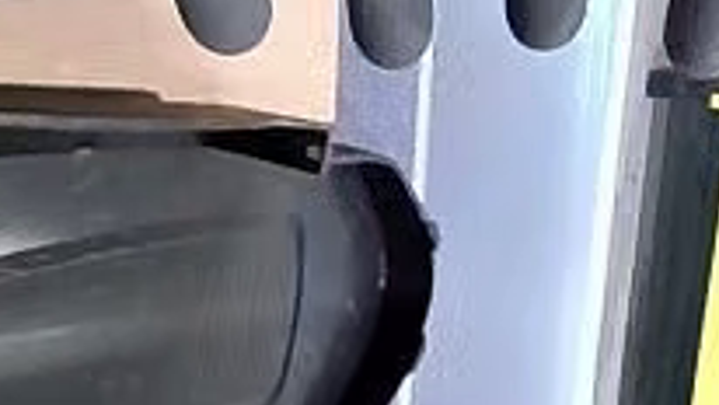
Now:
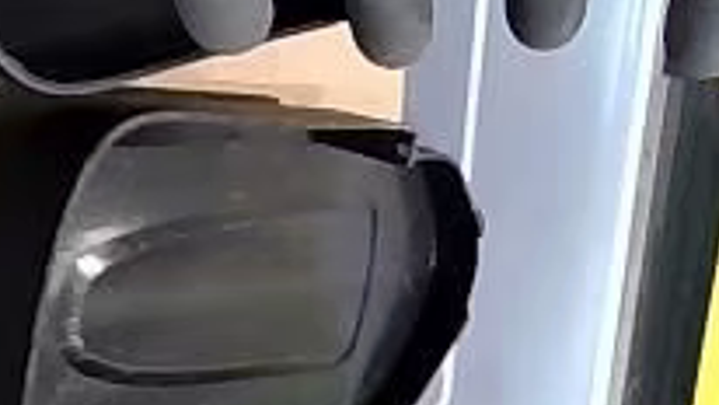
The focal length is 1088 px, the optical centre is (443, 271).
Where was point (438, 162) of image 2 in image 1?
[375, 165]
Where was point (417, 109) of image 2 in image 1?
[354, 109]
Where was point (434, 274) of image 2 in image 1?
[384, 295]
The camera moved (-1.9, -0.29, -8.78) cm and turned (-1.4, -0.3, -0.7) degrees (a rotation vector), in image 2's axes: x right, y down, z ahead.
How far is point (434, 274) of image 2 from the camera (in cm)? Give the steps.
Match in image 1: (384, 295)
Lens distortion: small
With the camera's turn undone = (384, 295) rotated by (1.4, 0.3, 0.7) degrees = (390, 268)
Shift in x = 390 - 434 = -44 px
Pixels from centre = 390 - 443 = -53 px
Depth = (focal length × move right - pixels from centre × move ahead) / shift = (1088 × (-1.9) - (-53) × (-8.78)) / (-44) = (-2067.2 - 465.34) / (-44) = -2532.54 / (-44) = 57.6 cm
